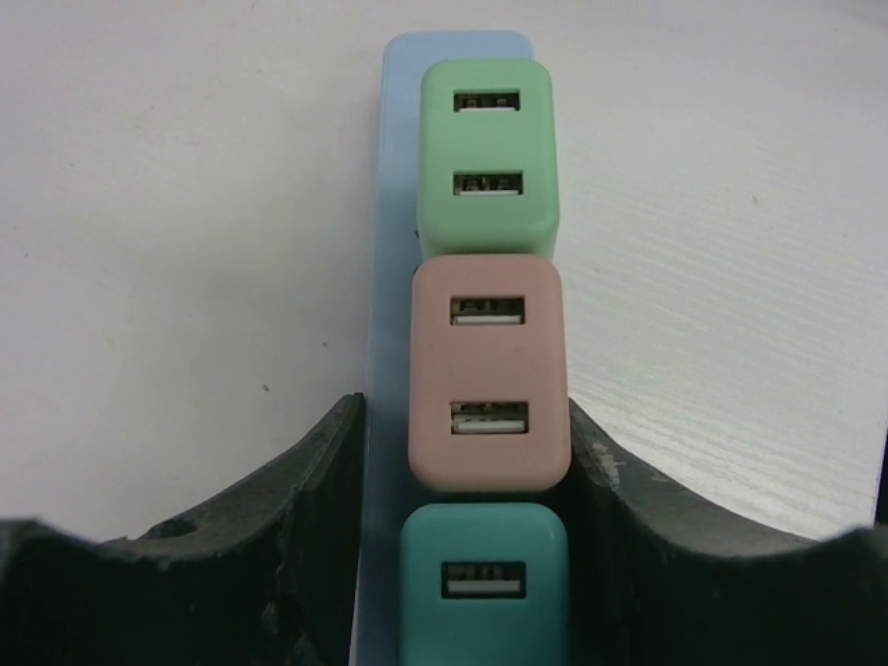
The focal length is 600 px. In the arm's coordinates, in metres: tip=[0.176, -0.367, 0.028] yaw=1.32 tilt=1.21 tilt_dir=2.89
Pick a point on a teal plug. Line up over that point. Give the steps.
Teal plug: at (483, 551)
Going straight down, the gripper lands at: (462, 410)
Gap right in the picture ≈ 0.003 m
Gap up in the picture ≈ -0.032 m
Picture right, in the arm's axes = (cos(yaw), sin(yaw)) = (cos(1.32), sin(1.32)) = (0.248, 0.969)
Picture up, in the arm's axes = (-sin(yaw), cos(yaw)) = (-0.969, 0.248)
Move = gap right * picture right + gap up * picture up = 0.003 * (0.248, 0.969) + (-0.032) * (-0.969, 0.248) = (0.032, -0.005) m
New position = tip + move = (0.176, -0.367) + (0.032, -0.005) = (0.208, -0.372) m
Distance to move = sqrt(0.032^2 + (-0.005)^2) = 0.032 m
Lined up to begin with (within 0.02 m)? 0.032 >= 0.02, so no
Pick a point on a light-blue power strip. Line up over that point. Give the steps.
Light-blue power strip: at (393, 493)
Going straight down, the gripper lands at: (462, 410)
Gap right in the picture ≈ -0.014 m
Gap up in the picture ≈ -0.020 m
Picture right, in the arm's axes = (cos(yaw), sin(yaw)) = (cos(1.32), sin(1.32)) = (0.248, 0.969)
Picture up, in the arm's axes = (-sin(yaw), cos(yaw)) = (-0.969, 0.248)
Move = gap right * picture right + gap up * picture up = -0.014 * (0.248, 0.969) + (-0.020) * (-0.969, 0.248) = (0.016, -0.019) m
New position = tip + move = (0.176, -0.367) + (0.016, -0.019) = (0.192, -0.386) m
Distance to move = sqrt(0.016^2 + (-0.019)^2) = 0.025 m
Lined up to begin with (within 0.02 m)? 0.025 >= 0.02, so no
